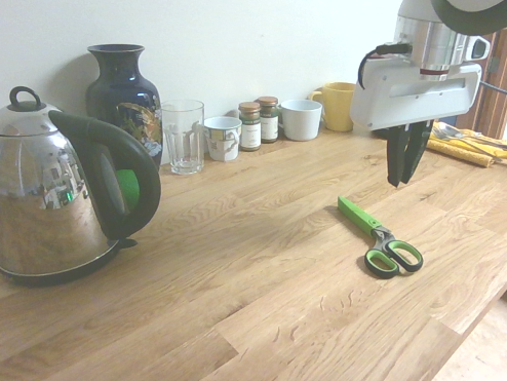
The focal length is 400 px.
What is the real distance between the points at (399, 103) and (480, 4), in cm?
16.9
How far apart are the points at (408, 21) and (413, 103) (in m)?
0.097
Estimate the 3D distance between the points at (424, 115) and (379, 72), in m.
0.106
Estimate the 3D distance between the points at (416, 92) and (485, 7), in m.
0.170
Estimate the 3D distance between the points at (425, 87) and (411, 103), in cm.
2.9
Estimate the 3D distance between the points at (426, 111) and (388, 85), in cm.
8.4
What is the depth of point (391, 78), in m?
0.460
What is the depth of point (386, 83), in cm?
45.9
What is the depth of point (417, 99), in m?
0.498
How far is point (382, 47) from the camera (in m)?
0.453
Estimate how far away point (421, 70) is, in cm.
48.1
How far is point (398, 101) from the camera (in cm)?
48.2
